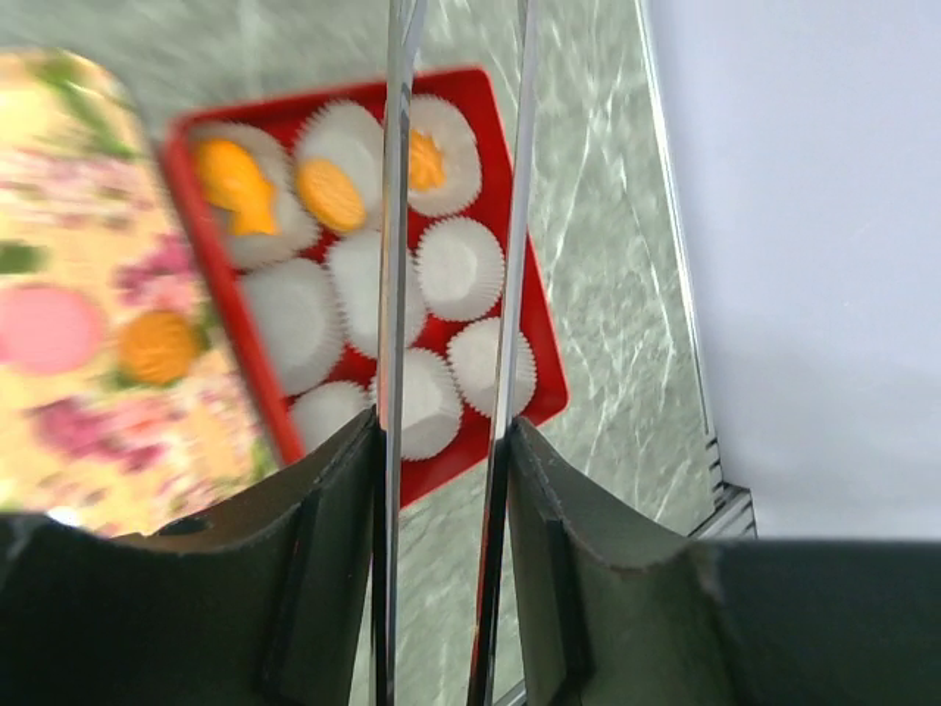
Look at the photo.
(1) The tray near x=465, y=87: which way does the pink cookie near x=50, y=324 have to move to get there, right or left?
Solution: Right
(2) In the picture, does the path from the pink cookie near x=50, y=324 to the tray near x=465, y=87 go down or up?
Solution: Up
